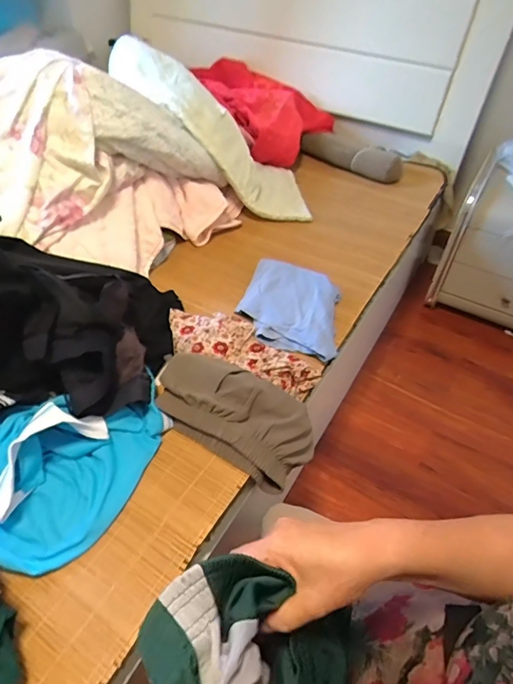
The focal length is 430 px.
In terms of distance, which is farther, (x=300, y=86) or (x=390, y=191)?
(x=300, y=86)

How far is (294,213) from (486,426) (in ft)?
2.933

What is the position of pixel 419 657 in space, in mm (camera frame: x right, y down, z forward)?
(142, 274, 377)

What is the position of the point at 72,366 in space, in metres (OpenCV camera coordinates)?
(-0.309, 0.041, 0.729)

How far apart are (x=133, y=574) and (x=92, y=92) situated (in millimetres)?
930

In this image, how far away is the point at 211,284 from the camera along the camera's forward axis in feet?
3.654

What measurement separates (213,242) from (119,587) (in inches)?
33.93

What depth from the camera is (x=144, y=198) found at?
43.08 inches

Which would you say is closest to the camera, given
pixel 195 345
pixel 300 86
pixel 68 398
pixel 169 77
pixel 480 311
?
pixel 68 398

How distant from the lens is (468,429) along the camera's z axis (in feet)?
4.436

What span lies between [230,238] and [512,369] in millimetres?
1084

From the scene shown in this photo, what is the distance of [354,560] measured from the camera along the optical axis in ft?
1.123

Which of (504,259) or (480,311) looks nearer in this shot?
(504,259)

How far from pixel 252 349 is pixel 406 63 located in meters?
1.394

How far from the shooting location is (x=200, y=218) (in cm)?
120.9

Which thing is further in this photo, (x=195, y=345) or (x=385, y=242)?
(x=385, y=242)

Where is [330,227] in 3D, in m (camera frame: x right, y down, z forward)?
(0.229, -0.355, 1.343)

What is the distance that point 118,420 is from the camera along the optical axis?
78.6cm

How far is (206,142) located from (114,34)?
44.73 inches

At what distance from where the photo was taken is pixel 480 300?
1550 millimetres

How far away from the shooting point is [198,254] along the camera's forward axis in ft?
3.854

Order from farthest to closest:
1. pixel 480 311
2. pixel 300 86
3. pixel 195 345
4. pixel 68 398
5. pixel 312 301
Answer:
pixel 300 86
pixel 480 311
pixel 312 301
pixel 195 345
pixel 68 398

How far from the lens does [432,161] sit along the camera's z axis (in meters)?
1.610
